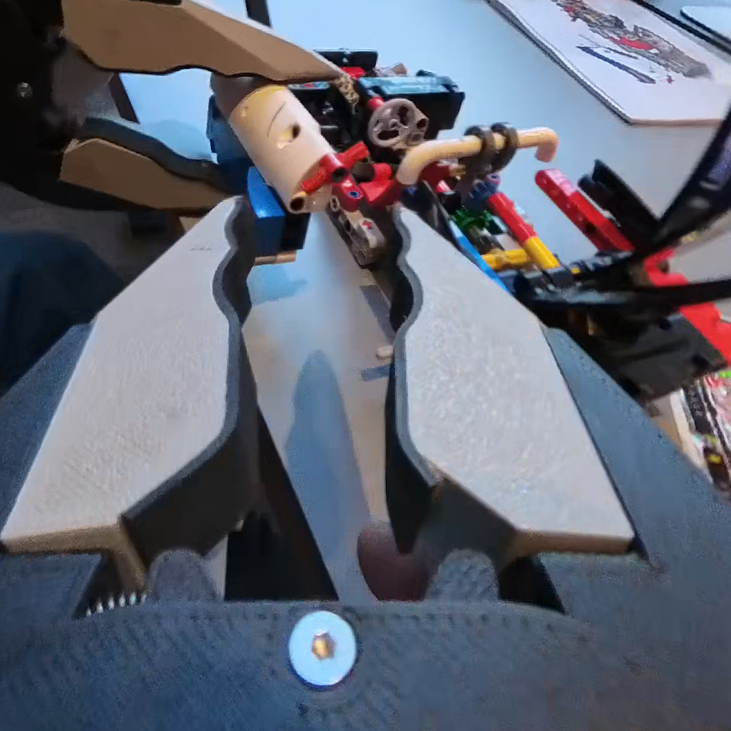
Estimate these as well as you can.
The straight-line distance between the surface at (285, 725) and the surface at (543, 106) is 41.4 cm.
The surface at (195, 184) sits 22.1 cm from the camera.
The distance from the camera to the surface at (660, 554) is 6.9 cm.
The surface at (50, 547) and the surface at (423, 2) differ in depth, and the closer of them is the surface at (50, 547).
